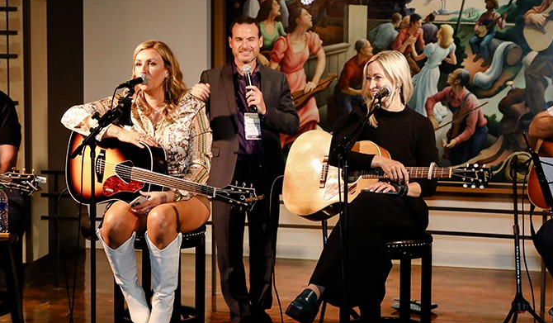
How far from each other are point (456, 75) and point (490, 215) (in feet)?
3.98

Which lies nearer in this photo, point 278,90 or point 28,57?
point 278,90

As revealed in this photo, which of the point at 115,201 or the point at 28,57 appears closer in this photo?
the point at 115,201

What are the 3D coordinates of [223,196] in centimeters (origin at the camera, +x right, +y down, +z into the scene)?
(-28, 18, 435)

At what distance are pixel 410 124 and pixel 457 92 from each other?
262 centimetres

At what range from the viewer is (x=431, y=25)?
7029 millimetres

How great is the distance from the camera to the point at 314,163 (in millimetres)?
4938

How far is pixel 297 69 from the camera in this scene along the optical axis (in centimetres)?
734

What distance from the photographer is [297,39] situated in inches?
288

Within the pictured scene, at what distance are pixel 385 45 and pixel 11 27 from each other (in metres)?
3.04

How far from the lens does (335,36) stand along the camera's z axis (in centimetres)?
724

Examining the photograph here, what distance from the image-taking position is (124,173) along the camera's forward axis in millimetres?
4385

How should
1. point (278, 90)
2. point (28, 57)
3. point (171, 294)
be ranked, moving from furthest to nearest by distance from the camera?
point (28, 57) → point (278, 90) → point (171, 294)

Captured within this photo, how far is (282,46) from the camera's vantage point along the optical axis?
7.34 m

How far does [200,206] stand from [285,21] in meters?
3.16

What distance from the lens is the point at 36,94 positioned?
670 centimetres

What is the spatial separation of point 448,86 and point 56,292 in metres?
3.55

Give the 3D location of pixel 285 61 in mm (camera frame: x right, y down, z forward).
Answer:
(76, -875, 7354)

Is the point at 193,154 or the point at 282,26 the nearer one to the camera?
the point at 193,154

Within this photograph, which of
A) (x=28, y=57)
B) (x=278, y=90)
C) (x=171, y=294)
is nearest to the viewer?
(x=171, y=294)

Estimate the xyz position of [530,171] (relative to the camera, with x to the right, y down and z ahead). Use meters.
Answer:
(1.44, 0.06, 4.78)

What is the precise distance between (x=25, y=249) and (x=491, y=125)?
3898 millimetres

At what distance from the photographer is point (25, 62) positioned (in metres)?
6.52
